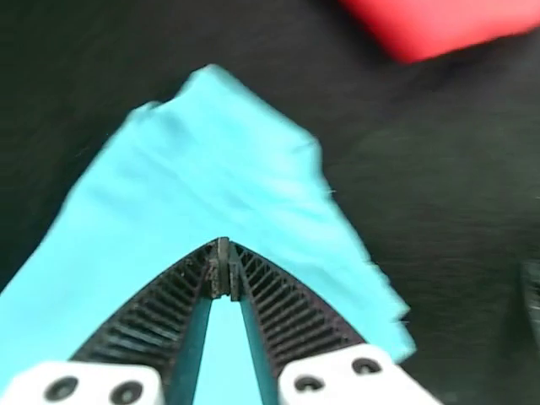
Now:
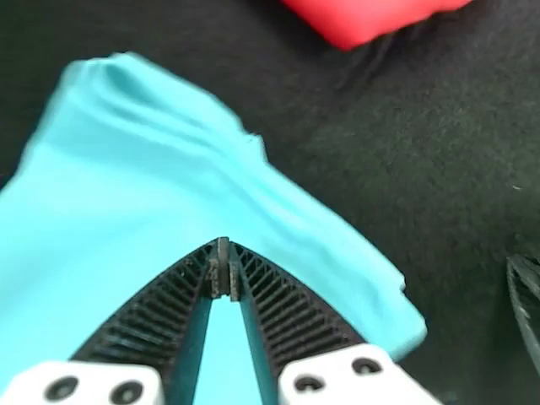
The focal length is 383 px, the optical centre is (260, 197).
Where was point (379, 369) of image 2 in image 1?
on the gripper
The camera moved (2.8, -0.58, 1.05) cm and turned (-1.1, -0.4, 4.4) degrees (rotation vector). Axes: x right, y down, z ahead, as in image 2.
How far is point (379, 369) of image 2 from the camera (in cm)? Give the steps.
Same point in image 1: it moves with the camera, so can't triangulate
Estimated depth ≈ 7.8 cm
